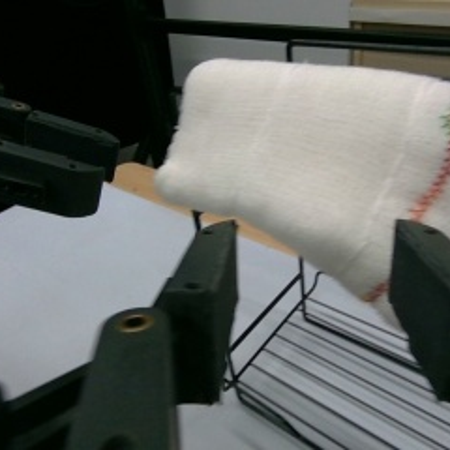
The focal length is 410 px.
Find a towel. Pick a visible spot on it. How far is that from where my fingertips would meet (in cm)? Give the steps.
Where the fingertips would meet: at (312, 248), depth ≈ 11.2 cm
Towel: at (321, 150), depth ≈ 14.4 cm
Forward = object depth - fingertip depth = 14.4 - 11.2 = 3.2 cm
Right of the fingertips ≈ 0.6 cm
Down from the fingertips ≈ -3.2 cm
Distance = sqrt(forward^2 + right^2 + down^2) = sqrt(3.2^2 + 0.6^2 + (-3.2)^2) = 4.6 cm
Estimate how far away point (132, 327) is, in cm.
6.7
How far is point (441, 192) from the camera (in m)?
0.122
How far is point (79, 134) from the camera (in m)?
0.189
